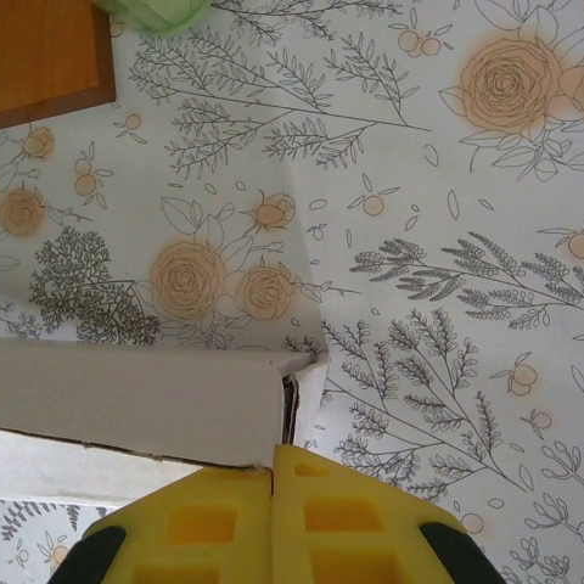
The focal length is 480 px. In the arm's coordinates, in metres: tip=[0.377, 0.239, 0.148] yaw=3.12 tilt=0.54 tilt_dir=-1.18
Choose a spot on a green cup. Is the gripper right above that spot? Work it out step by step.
Green cup: at (155, 17)
Where the gripper would land: (335, 382)
Gap right in the picture: about -0.079 m
Gap up in the picture: about 0.173 m
Picture right, in the arm's axes = (cos(yaw), sin(yaw)) = (cos(3.12), sin(3.12)) = (-1.000, 0.022)
Picture up, in the arm's axes = (-sin(yaw), cos(yaw)) = (-0.022, -1.000)
Move = gap right * picture right + gap up * picture up = -0.079 * (-1.000, 0.022) + 0.173 * (-0.022, -1.000) = (0.075, -0.175) m
New position = tip + move = (0.377, 0.239) + (0.075, -0.175) = (0.452, 0.064) m
Length of the move = sqrt(0.075^2 + (-0.175)^2) = 0.190 m
Lined up (within 0.02 m)? 0.190 >= 0.02, so no
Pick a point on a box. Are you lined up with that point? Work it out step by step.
Box: at (203, 410)
Where the gripper would land: (335, 382)
Gap right in the picture: about -0.011 m
Gap up in the picture: about 0.013 m (measured in the arm's xy plane; from this camera angle, the point appears below the landing spot)
Picture right, in the arm's axes = (cos(yaw), sin(yaw)) = (cos(3.12), sin(3.12)) = (-1.000, 0.022)
Picture up, in the arm's axes = (-sin(yaw), cos(yaw)) = (-0.022, -1.000)
Move = gap right * picture right + gap up * picture up = -0.011 * (-1.000, 0.022) + 0.013 * (-0.022, -1.000) = (0.011, -0.013) m
New position = tip + move = (0.377, 0.239) + (0.011, -0.013) = (0.388, 0.226) m
Length of the move = sqrt(0.011^2 + (-0.013)^2) = 0.017 m
Lined up (within 0.02 m)? 0.017 < 0.02, so yes
